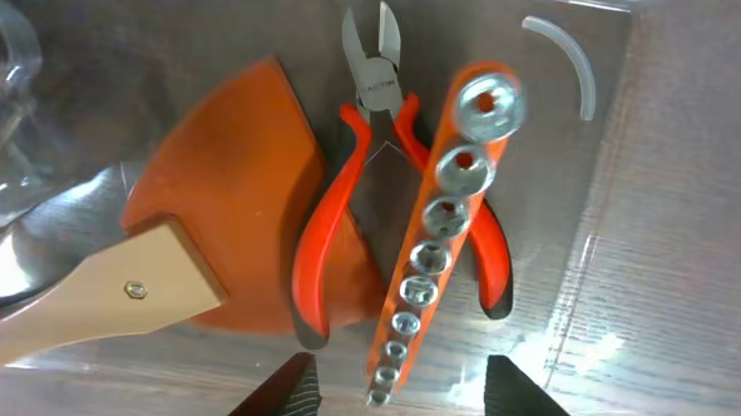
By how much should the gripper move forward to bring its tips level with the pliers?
7 cm
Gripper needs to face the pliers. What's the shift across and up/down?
left: 1 cm, up: 5 cm
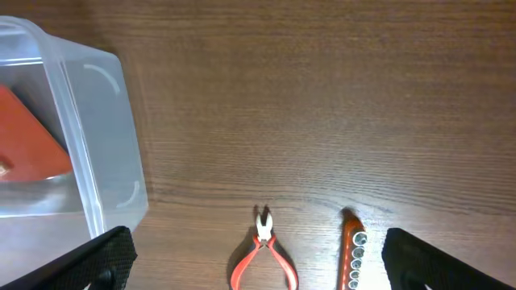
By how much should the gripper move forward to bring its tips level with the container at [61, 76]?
8 cm
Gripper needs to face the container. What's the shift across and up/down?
left: 11 cm, up: 4 cm
